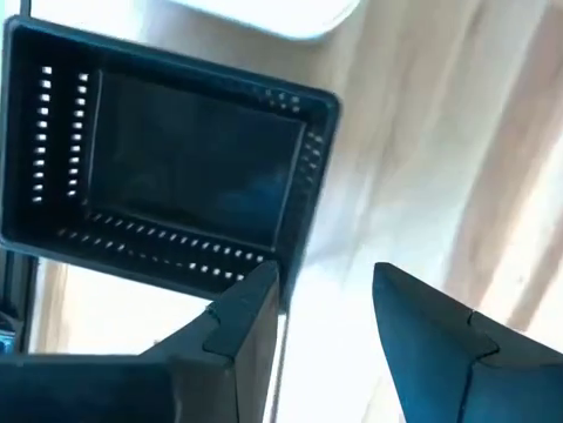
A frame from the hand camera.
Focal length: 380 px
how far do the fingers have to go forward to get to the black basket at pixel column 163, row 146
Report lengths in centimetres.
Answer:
approx. 15.7 centimetres
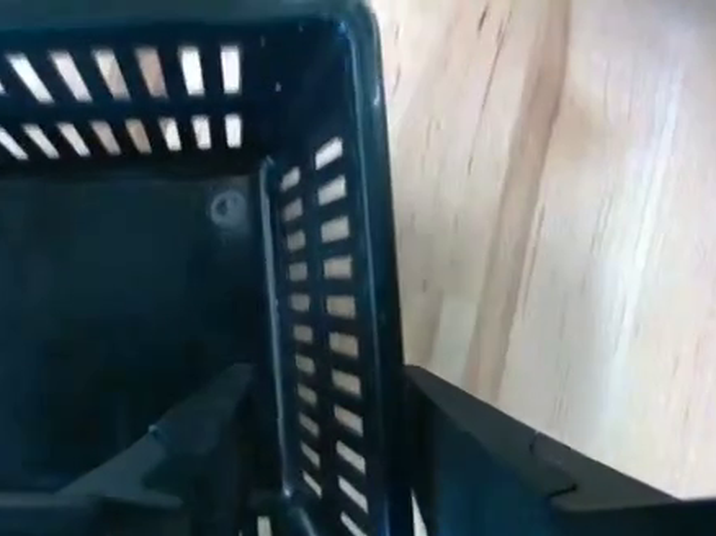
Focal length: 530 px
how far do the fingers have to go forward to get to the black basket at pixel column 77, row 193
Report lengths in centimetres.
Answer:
approx. 3.0 centimetres
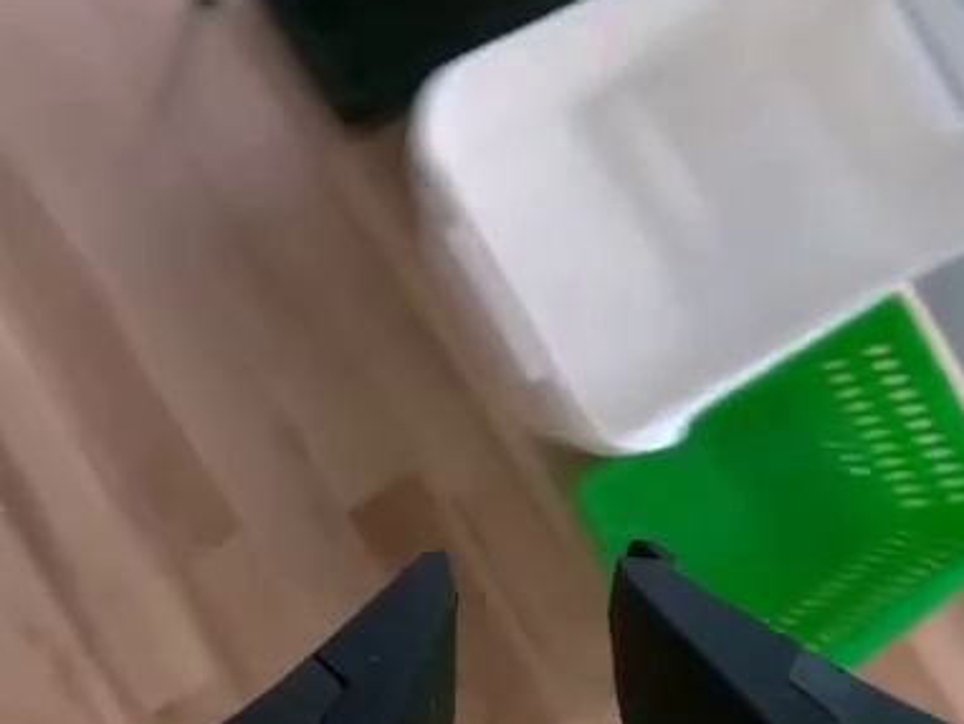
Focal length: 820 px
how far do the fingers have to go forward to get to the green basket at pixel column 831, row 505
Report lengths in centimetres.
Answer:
approx. 24.4 centimetres
